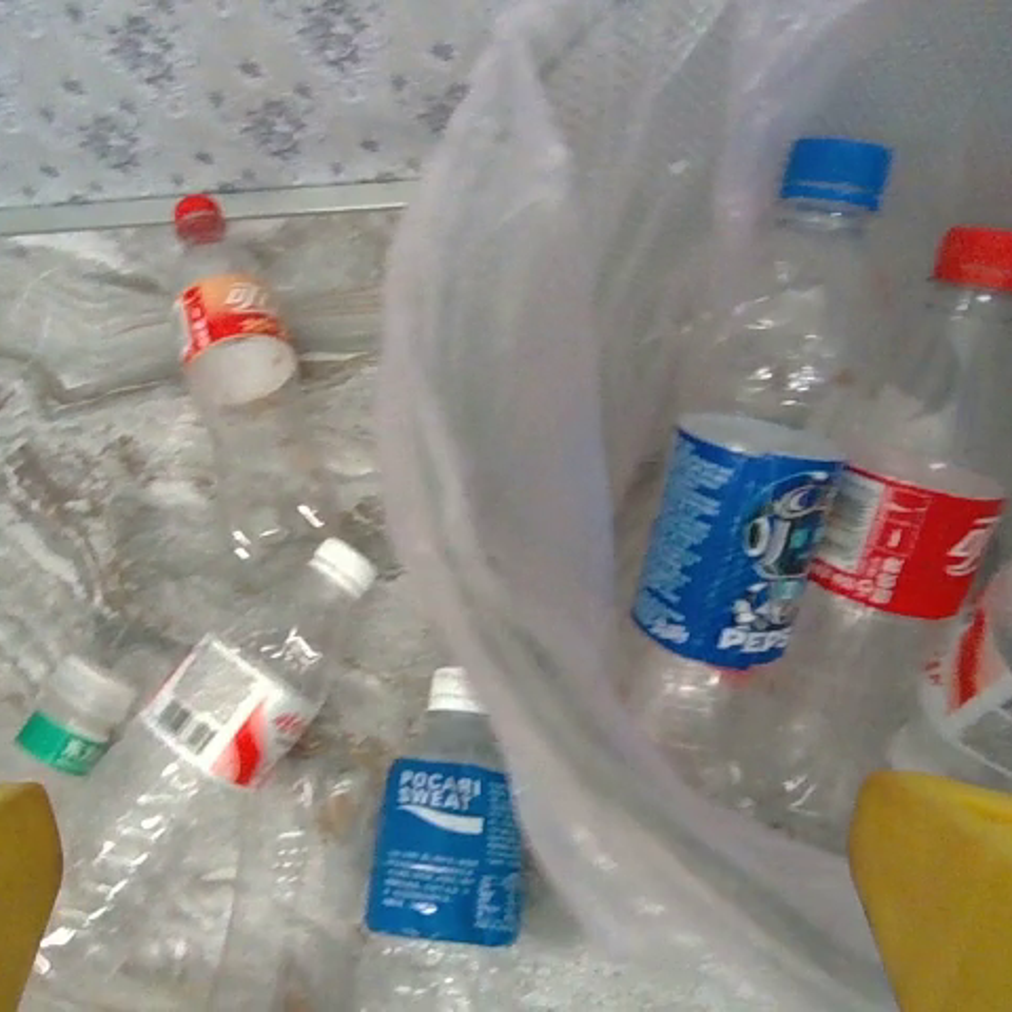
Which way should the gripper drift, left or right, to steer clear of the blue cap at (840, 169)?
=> Left.
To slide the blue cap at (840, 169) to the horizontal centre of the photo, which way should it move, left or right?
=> Left.
